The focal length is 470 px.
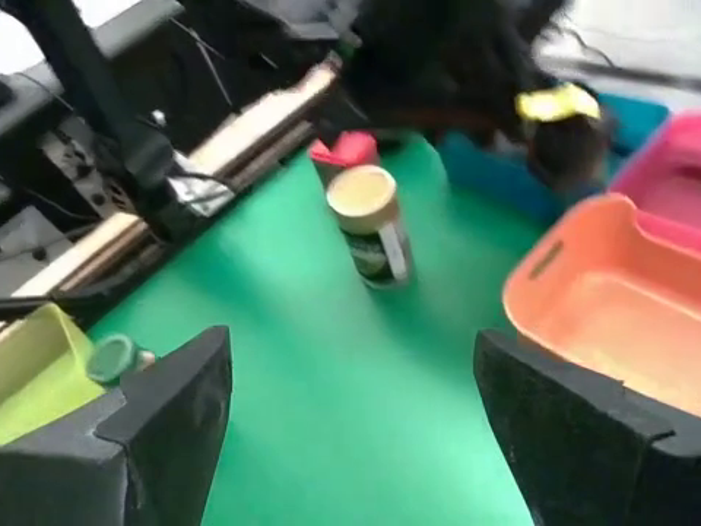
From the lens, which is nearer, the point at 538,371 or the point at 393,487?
the point at 538,371

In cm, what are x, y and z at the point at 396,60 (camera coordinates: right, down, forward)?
(2.7, -12.0, 28.3)

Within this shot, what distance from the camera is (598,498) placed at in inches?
2.77

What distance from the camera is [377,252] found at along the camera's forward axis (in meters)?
0.437

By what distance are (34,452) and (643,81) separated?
2.143 metres

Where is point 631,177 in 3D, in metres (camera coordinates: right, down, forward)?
(0.243, -0.074, 0.432)

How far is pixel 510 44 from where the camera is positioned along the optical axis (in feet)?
1.030

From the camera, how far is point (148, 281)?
0.581m

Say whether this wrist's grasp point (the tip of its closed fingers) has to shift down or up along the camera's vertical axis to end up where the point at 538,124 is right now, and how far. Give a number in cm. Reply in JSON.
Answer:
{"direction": "up", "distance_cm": 10.9}

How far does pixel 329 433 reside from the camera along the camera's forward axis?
40.4 cm

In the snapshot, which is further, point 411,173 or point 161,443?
point 411,173

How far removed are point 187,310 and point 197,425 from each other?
19.01 inches

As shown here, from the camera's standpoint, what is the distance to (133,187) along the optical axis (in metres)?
0.522

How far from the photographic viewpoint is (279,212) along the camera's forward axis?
0.600 meters

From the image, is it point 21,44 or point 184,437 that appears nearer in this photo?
point 184,437

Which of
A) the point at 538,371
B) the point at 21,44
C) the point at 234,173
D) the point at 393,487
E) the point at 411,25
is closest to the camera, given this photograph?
the point at 538,371

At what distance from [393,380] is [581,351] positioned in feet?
0.504

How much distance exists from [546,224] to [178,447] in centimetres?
47.4

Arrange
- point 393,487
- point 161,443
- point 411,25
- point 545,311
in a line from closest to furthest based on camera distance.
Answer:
1. point 161,443
2. point 411,25
3. point 393,487
4. point 545,311

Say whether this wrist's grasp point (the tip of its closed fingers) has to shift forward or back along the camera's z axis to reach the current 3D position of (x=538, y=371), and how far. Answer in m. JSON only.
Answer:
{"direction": "back", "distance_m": 0.026}

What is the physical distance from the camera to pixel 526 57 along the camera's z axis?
0.323 meters

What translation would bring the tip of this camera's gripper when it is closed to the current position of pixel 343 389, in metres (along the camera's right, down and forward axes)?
(-0.007, 0.095, 0.316)

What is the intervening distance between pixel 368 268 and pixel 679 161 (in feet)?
1.026

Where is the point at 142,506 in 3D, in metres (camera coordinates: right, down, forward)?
(-0.027, 0.032, 0.059)

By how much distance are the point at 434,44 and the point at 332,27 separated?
6.3 cm

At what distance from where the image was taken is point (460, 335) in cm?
43.3

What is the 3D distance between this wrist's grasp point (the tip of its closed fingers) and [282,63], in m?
0.239
